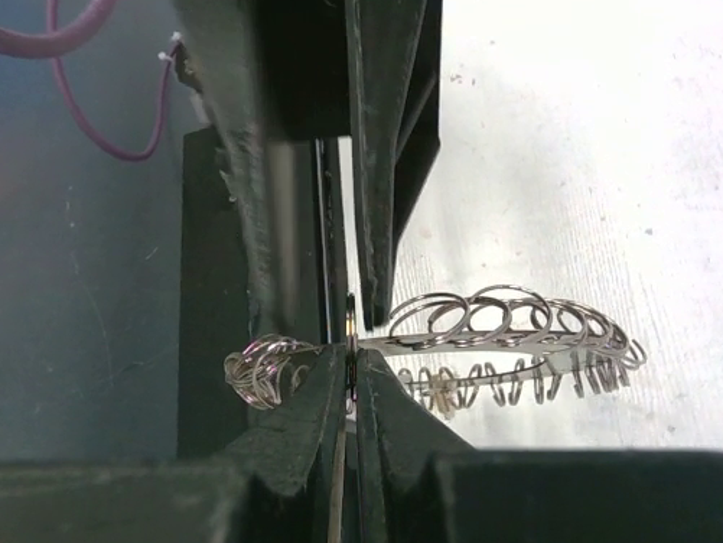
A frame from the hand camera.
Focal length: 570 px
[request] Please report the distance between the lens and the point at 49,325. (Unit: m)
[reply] 0.552 m.
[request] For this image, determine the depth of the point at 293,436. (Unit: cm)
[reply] 8.6 cm.
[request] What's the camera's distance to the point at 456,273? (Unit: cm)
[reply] 42.8 cm.
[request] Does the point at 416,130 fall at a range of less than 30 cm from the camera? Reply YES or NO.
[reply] YES.
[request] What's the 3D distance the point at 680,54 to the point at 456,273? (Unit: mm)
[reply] 232 mm.
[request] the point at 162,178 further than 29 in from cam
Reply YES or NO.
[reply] NO.
